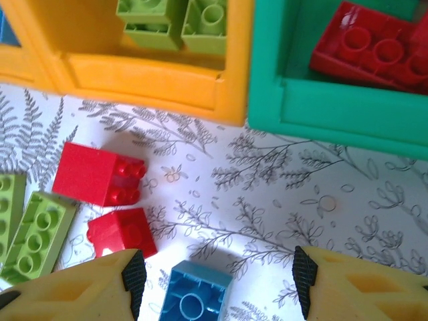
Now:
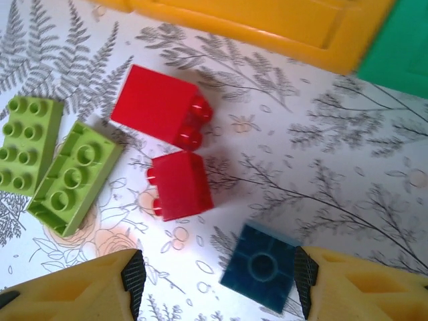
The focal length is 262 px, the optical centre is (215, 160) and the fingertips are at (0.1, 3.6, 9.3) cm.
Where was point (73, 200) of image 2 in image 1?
[39, 261]
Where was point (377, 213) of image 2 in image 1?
[297, 240]
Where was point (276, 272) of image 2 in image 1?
[203, 310]
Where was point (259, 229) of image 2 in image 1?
[187, 271]
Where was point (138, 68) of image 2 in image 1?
[70, 144]
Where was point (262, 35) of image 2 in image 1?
[166, 103]
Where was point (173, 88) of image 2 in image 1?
[99, 158]
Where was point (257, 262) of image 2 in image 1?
[187, 302]
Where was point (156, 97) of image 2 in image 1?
[86, 168]
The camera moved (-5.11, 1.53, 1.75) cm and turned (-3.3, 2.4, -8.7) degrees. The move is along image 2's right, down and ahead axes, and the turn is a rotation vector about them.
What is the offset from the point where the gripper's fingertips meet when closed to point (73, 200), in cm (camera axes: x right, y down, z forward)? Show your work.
In image 1: (39, 261)
Lens distortion: small
Without the rotation = (39, 261) rotated by (3.3, -2.4, 8.7) degrees = (13, 218)
Shift in x = 13 - 73 = -60 px
Pixels from centre = 13 - 215 = -202 px
Depth = (focal length * move right - pixels from centre * move ahead) / shift = (262 * (-5.11) - (-202) * 1.75) / (-60) = (-1338.82 - (-353.5)) / (-60) = -985.32 / (-60) = 16.4 cm
Right of the camera = (x - centre x) * depth / focal length = (73 - 215) * 16.4 / 262 = -8.9 cm
Down from the camera = (y - centre y) * depth / focal length = (200 - 160) * 16.4 / 262 = 2.5 cm
From the fingertips = (right, down, depth) - fingertips = (-8.9, 2.5, 16.4) - (0.1, 3.6, 9.3) = (-9.0, -1.1, 7.1) cm
Between the fingers? no
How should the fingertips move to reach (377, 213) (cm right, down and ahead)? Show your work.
In image 1: (297, 240)
Lens distortion: small
Without the rotation = (297, 240) rotated by (3.3, -2.4, 8.7) degrees = (272, 233)
Shift in x = 272 - 377 = -105 px
Pixels from centre = 272 - 215 = 57 px
Depth = (focal length * move right - pixels from centre * move ahead) / shift = (262 * (-5.11) - 57 * 1.75) / (-105) = (-1338.82 - 99.75) / (-105) = -1438.57 / (-105) = 13.7 cm
Right of the camera = (x - centre x) * depth / focal length = (377 - 215) * 13.7 / 262 = 8.5 cm
Down from the camera = (y - centre y) * depth / focal length = (213 - 160) * 13.7 / 262 = 2.8 cm
From the fingertips = (right, down, depth) - fingertips = (8.5, 2.8, 13.7) - (0.1, 3.6, 9.3) = (8.4, -0.8, 4.4) cm
Between the fingers? no
